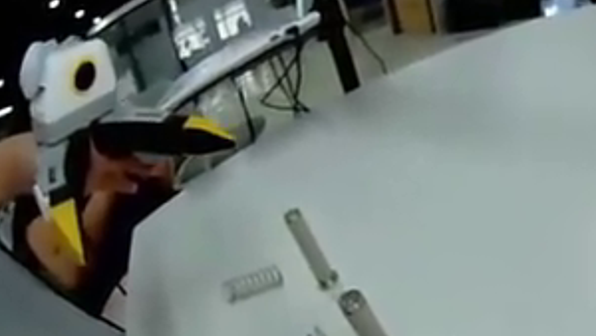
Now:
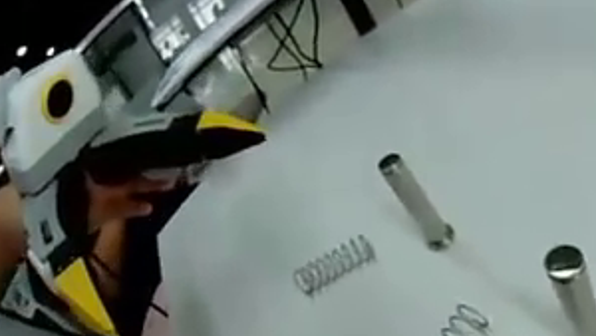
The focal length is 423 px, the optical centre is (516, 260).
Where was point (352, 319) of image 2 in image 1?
[255, 326]
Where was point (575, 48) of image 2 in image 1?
[494, 140]
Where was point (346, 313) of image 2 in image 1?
[253, 321]
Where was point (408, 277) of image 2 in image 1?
[301, 303]
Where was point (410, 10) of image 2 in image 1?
[392, 77]
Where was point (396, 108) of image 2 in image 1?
[342, 168]
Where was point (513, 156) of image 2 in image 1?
[405, 225]
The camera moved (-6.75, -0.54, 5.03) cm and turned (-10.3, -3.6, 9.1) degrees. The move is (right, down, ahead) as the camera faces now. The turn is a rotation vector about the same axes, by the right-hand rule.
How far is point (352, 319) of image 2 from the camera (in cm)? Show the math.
In image 1: (255, 326)
Lens distortion: too large to triangulate
Estimated depth ~ 20.9 cm
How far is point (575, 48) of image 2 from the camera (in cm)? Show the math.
In image 1: (494, 140)
Lens distortion: too large to triangulate
Estimated depth ~ 30.9 cm
